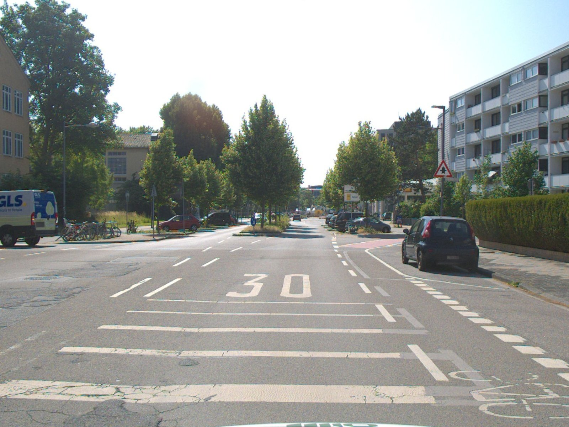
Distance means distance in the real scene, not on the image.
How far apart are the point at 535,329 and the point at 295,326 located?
3226 millimetres

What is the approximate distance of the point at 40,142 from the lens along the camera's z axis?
5717 centimetres

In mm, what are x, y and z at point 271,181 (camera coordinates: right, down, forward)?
(-950, -2263, 42228)

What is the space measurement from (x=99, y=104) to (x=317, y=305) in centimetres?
4893

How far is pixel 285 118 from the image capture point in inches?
1773

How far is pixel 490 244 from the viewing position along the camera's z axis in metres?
23.9

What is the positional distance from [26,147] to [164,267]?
42.5 m

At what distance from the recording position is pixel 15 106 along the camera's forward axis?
167 ft

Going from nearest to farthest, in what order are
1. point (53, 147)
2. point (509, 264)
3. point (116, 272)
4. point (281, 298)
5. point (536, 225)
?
point (281, 298) < point (116, 272) < point (509, 264) < point (536, 225) < point (53, 147)

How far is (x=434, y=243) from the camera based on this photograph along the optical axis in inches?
609

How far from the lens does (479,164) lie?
60.5 m

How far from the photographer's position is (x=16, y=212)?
87.9 ft

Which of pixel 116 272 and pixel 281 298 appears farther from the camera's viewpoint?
pixel 116 272

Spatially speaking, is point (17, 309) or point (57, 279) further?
point (57, 279)

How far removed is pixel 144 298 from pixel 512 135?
50674mm

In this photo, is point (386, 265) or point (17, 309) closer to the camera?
point (17, 309)

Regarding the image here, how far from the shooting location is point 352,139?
4285cm

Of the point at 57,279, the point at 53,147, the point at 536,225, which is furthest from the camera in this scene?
the point at 53,147

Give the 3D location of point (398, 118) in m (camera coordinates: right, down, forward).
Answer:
(15.67, -12.39, 78.29)

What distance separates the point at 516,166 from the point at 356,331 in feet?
129

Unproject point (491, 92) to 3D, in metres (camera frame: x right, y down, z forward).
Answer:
(21.81, -12.11, 59.78)

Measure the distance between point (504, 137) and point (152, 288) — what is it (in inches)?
2012

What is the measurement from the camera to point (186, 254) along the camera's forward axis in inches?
817
